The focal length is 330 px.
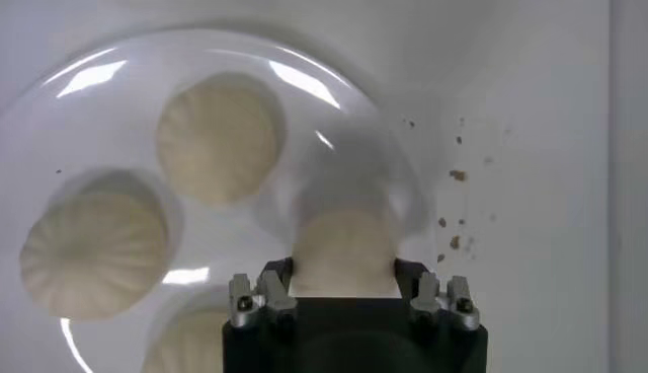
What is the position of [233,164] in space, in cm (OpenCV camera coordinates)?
(-7.0, -1.7, 24.6)

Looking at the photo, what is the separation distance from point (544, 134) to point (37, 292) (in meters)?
0.41

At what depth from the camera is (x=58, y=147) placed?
22.2 centimetres

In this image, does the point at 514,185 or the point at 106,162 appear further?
the point at 514,185

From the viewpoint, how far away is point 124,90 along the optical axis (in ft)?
0.74

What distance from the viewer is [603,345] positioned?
301 mm

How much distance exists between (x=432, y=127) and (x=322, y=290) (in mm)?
161

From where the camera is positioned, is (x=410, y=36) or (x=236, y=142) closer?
(x=236, y=142)

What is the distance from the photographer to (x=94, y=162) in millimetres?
230

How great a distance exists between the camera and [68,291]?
0.710 ft

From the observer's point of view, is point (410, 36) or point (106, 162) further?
point (410, 36)

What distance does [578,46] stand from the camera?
30.4 centimetres

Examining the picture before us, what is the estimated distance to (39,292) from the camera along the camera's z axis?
21.4 cm

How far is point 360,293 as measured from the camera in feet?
0.75

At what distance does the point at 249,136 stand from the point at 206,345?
15.2cm

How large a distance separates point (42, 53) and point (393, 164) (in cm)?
26.7

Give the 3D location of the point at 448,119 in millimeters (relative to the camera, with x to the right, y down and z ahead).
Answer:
(103, -59, 282)

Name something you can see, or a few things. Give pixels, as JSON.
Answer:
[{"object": "bun", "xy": [342, 248]}]
